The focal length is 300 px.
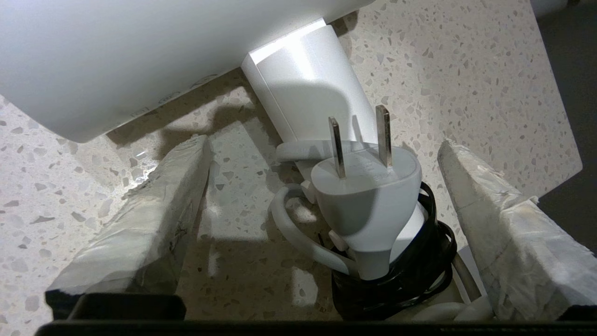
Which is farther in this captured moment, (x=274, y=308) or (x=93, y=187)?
(x=274, y=308)

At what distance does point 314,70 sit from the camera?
0.375ft

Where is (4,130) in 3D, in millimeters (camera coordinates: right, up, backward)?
(-124, 16, -125)

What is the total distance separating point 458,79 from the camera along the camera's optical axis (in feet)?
0.651

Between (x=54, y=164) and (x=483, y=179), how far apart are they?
171 mm

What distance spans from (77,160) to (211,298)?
3.57 inches

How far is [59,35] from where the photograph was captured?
7.7 cm

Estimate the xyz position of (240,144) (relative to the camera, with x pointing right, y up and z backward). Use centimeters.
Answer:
(-3.1, 1.2, -15.6)

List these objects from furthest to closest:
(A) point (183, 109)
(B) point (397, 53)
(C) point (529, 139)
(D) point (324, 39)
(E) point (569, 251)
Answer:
(C) point (529, 139)
(B) point (397, 53)
(A) point (183, 109)
(D) point (324, 39)
(E) point (569, 251)

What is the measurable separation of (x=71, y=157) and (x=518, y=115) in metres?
0.276

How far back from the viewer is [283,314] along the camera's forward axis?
0.162 meters

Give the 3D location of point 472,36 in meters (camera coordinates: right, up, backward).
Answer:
(0.117, 0.090, -0.201)

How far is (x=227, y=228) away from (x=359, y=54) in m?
0.122

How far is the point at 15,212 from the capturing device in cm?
12.6

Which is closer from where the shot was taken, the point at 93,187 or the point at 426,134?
the point at 93,187

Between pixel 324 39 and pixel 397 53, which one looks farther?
pixel 397 53

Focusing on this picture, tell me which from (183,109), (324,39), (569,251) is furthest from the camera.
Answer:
(183,109)

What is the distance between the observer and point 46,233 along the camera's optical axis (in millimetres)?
129

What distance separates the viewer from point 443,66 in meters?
0.194

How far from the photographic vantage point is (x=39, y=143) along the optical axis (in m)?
0.128

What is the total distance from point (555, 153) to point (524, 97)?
0.163ft

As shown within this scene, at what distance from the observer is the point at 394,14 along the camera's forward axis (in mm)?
181

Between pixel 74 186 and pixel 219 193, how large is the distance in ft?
0.208
